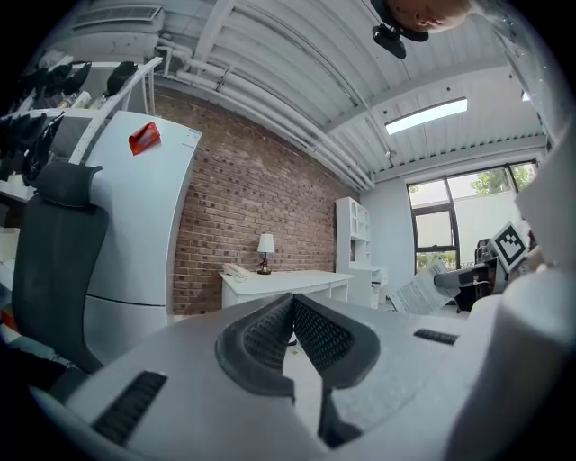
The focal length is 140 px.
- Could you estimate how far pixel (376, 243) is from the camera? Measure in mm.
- 2669 mm.
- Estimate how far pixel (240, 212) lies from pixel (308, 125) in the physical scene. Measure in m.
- 1.330 m.
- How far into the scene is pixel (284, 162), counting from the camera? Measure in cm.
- 167.8 cm.
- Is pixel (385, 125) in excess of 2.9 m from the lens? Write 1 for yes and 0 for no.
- 0
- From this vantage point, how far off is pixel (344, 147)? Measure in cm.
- 217.2 cm.
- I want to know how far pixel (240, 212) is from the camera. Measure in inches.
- 49.7 in.
